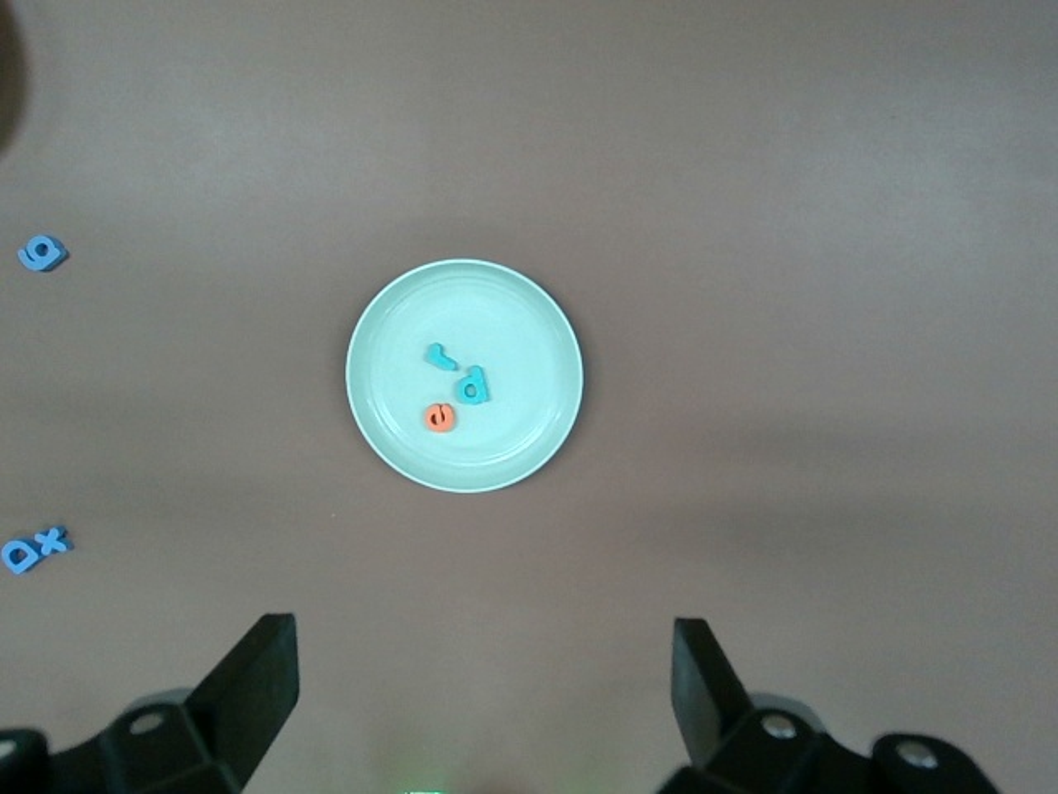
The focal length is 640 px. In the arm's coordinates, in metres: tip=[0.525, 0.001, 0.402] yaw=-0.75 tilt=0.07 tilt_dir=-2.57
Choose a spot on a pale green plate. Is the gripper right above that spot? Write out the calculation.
Pale green plate: at (529, 316)
Spot straight below the gripper: (524, 383)
Offset right in the picture ≈ 0.006 m
Offset up in the picture ≈ 0.058 m
Picture right, in the arm's axes = (cos(yaw), sin(yaw)) = (cos(-0.75), sin(-0.75)) = (0.732, -0.682)
Picture up, in the arm's axes = (-sin(yaw), cos(yaw)) = (0.682, 0.732)
Move = offset right · picture right + offset up · picture up = 0.006 · (0.732, -0.682) + 0.058 · (0.682, 0.732) = (0.044, 0.038) m
Target = tip + move = (0.525, 0.001) + (0.044, 0.038) = (0.569, 0.039) m
Distance to move = √(0.044² + 0.038²) = 0.058 m
Lined up (within 0.02 m)? 0.058 ≥ 0.02, so no
